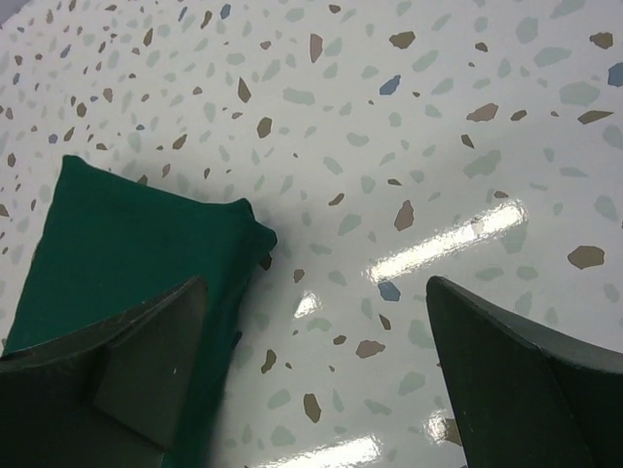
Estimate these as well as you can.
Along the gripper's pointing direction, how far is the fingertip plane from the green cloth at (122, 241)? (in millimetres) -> 97 mm
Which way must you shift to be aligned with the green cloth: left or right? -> left
